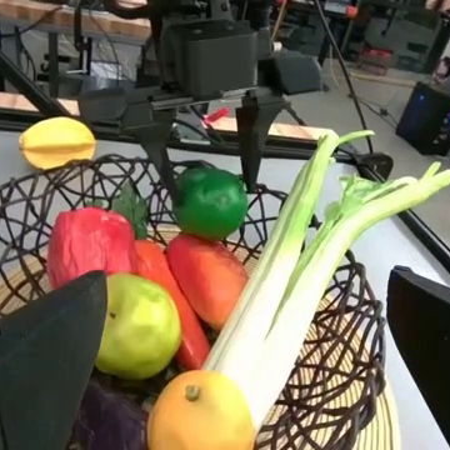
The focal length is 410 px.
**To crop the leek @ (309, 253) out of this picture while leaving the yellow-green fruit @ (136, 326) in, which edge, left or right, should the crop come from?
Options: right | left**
right

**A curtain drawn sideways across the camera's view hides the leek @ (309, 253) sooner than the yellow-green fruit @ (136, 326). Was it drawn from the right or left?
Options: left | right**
right

